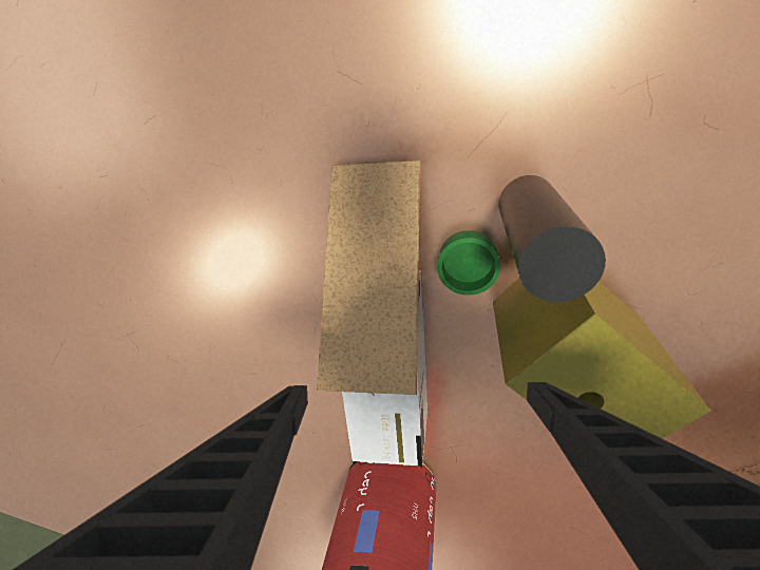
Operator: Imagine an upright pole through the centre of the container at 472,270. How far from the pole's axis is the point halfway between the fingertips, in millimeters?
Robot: About 18 millimetres
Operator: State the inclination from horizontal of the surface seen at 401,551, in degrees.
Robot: About 90 degrees
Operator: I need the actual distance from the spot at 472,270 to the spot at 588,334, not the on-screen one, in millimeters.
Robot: About 82 millimetres
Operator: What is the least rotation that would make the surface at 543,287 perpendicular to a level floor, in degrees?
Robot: About 90 degrees
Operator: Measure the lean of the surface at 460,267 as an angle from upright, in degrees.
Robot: About 90 degrees
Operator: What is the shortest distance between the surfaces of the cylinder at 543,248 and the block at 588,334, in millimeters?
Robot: About 14 millimetres
